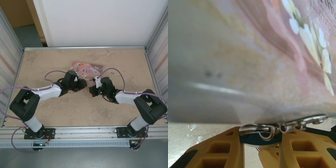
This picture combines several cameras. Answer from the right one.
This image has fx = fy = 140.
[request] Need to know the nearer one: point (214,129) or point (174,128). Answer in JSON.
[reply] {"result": "point (174,128)"}
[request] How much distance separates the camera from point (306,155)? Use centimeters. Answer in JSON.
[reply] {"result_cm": 5.7}
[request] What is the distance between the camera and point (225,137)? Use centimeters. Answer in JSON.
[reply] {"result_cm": 7.6}
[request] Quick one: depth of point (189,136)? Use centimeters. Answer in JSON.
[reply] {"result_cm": 14.2}
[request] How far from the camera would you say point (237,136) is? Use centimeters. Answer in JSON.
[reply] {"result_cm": 7.7}
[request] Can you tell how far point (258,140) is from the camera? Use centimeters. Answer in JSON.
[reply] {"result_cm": 7.3}
